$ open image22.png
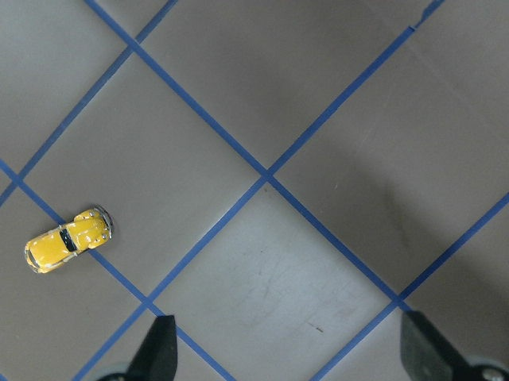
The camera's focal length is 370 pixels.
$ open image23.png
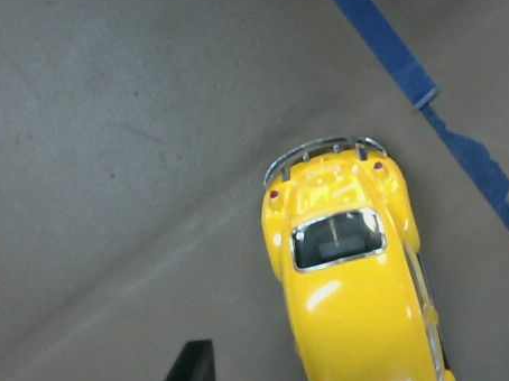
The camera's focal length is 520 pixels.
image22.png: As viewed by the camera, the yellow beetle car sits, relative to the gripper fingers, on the left.
